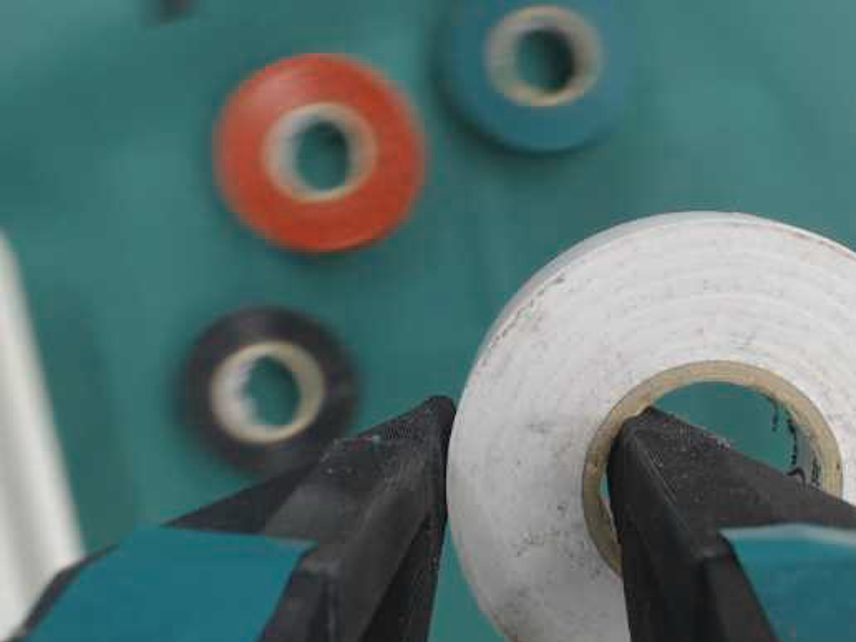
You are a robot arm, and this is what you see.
1. Who is nearer to the camera, the white tape at 687,297 or the orange-red tape roll at 304,90? Answer in JSON.
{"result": "white tape"}
2. width of the orange-red tape roll at 304,90 (cm)? Answer in JSON.
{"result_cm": 8}
3. I want to know how far the blue roll at 521,115 is from the white tape at 687,297. Give it in cm. Answer in JSON.
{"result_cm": 28}
